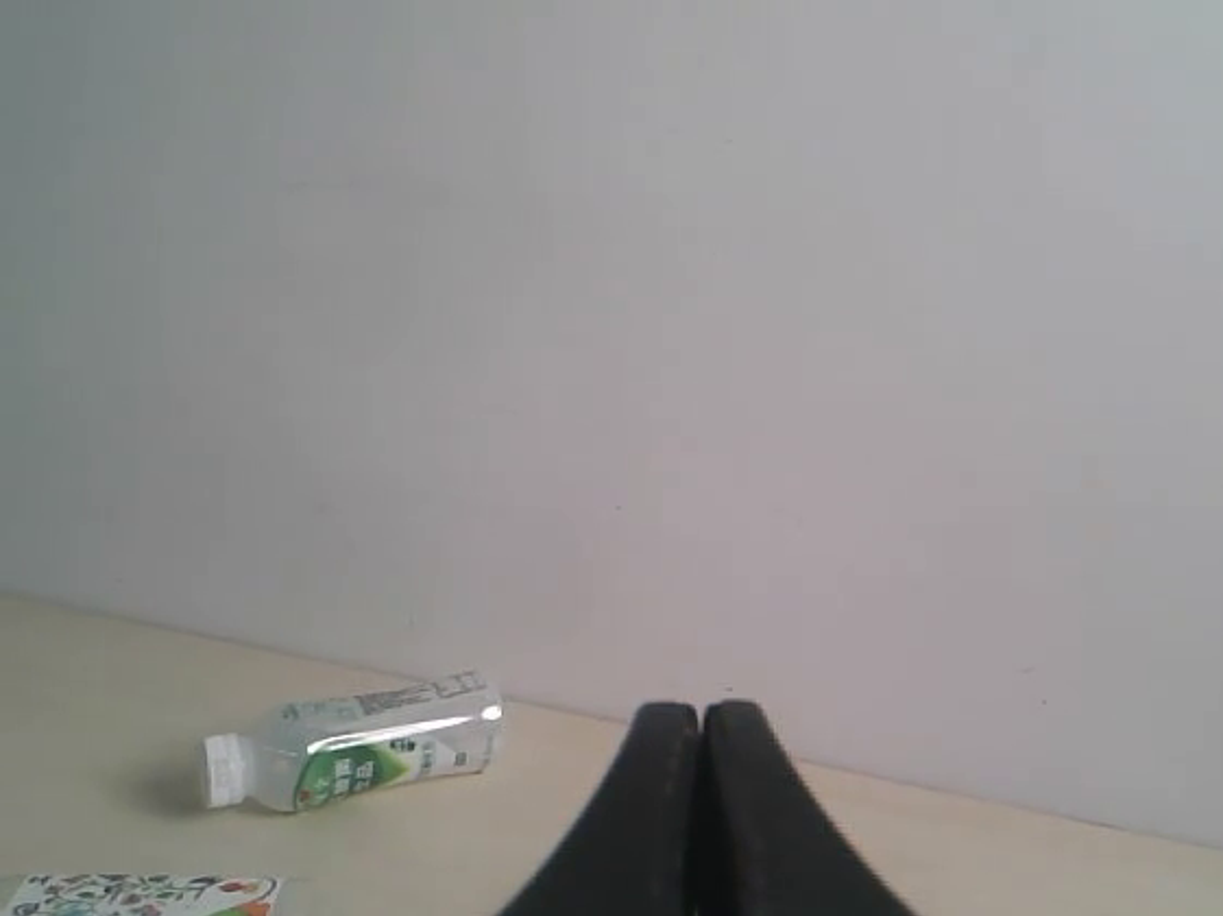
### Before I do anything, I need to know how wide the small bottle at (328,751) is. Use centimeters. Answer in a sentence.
A grasp on the small bottle at (328,751) requires a jaw opening of about 5.6 centimeters.

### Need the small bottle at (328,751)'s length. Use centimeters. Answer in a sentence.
In the real world, the longest dimension of the small bottle at (328,751) is about 17.4 centimeters.

